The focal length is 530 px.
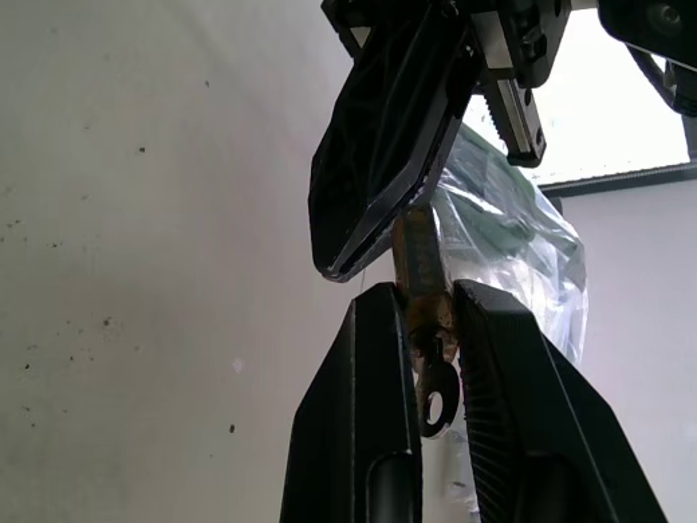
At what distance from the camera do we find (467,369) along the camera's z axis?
82 millimetres

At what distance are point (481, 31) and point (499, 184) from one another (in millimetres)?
350

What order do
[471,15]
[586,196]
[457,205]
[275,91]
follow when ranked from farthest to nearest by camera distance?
[586,196] > [457,205] > [275,91] > [471,15]

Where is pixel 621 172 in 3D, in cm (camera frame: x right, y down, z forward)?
(47.6, -15.5, 91.8)

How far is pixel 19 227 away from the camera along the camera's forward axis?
148 mm

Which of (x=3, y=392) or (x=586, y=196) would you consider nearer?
(x=3, y=392)

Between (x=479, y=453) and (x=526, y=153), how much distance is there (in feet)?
0.405

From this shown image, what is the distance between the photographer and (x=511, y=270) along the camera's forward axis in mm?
477

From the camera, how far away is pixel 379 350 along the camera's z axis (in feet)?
0.244

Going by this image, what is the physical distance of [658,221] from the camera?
0.872m

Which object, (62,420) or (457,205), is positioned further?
(457,205)

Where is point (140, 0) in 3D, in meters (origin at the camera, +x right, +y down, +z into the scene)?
(-0.082, -0.102, 0.209)

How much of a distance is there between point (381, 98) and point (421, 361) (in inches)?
2.16

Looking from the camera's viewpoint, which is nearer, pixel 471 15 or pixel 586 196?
pixel 471 15

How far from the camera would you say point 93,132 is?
178 mm

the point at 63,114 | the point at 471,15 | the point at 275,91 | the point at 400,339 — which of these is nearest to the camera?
the point at 400,339

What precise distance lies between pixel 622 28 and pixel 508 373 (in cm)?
10.4

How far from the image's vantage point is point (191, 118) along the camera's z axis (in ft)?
0.749

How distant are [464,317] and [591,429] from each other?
0.030 m

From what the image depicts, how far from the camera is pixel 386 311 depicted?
8.5 cm

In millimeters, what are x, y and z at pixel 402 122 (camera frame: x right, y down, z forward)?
(11, -29, 111)

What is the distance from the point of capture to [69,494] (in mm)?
150

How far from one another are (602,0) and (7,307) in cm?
17.1
